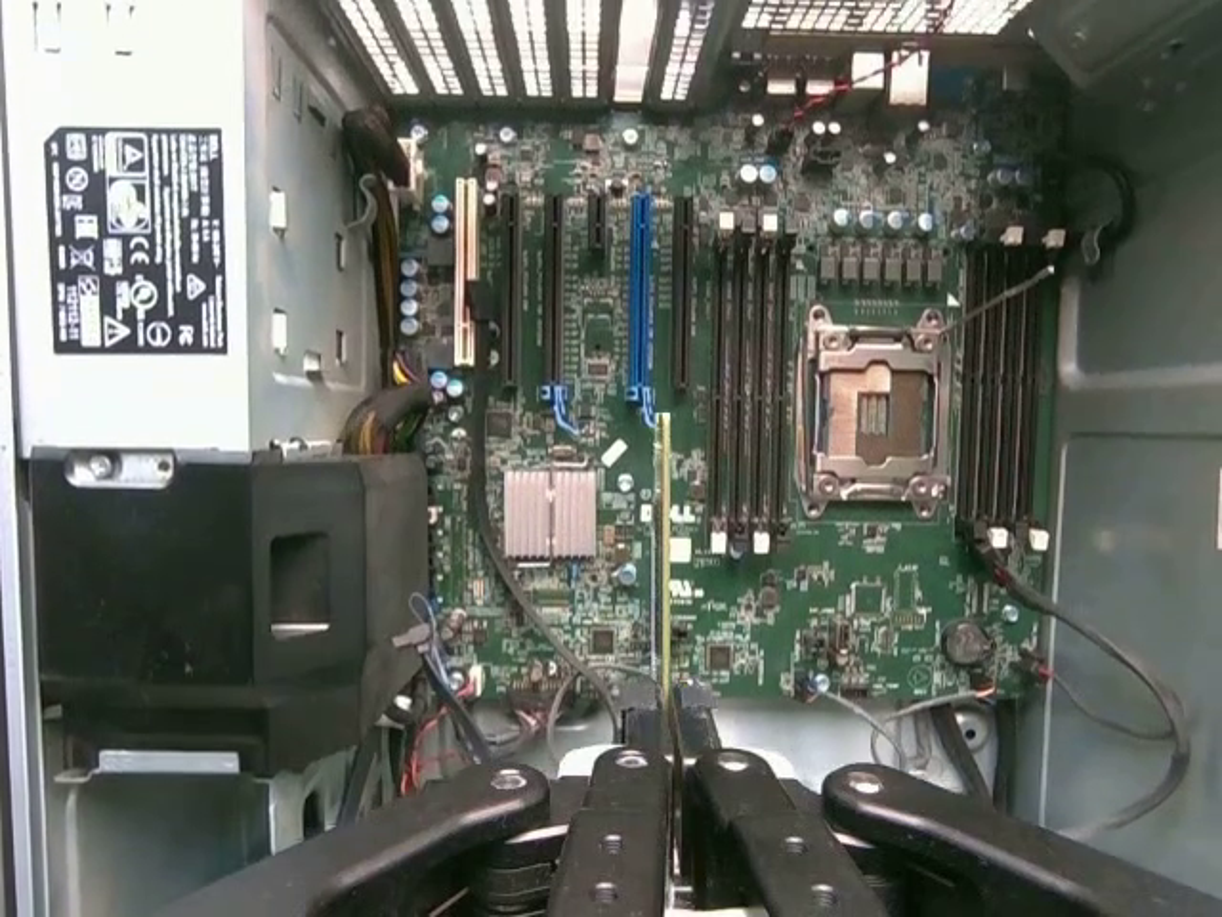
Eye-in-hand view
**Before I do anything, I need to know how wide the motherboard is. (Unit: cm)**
29.7

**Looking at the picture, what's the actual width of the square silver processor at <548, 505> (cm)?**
4.3

